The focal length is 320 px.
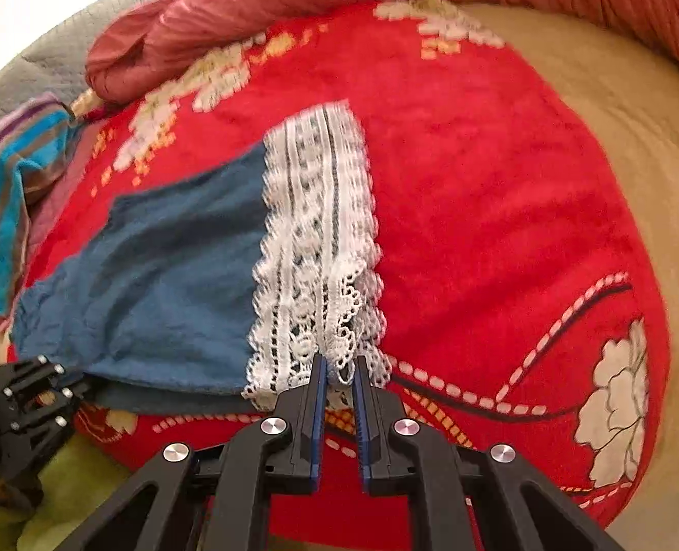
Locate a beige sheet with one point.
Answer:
(650, 166)

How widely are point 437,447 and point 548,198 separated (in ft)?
0.516

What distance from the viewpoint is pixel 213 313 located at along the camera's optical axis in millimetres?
181

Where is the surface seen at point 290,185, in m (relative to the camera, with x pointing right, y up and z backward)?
(-0.032, 0.060, -0.200)

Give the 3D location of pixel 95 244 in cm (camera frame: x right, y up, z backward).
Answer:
(-29.6, 4.1, -29.7)

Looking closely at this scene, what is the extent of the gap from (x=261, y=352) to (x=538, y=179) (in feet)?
0.620

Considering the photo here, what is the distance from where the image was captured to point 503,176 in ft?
0.549

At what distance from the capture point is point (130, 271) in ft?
0.777

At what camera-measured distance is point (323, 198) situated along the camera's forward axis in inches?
7.20

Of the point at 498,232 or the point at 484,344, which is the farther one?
the point at 498,232

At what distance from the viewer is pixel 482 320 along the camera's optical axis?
0.453 ft

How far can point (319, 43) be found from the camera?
1.222 ft

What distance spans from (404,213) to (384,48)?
0.868ft

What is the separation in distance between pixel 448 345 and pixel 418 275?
0.040 metres

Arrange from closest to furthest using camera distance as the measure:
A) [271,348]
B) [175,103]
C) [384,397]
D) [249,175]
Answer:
[384,397] < [271,348] < [249,175] < [175,103]

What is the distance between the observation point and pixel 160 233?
0.231 m

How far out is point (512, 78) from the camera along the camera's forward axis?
0.693 feet

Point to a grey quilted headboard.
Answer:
[50,58]

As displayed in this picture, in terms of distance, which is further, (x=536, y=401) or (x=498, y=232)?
(x=498, y=232)
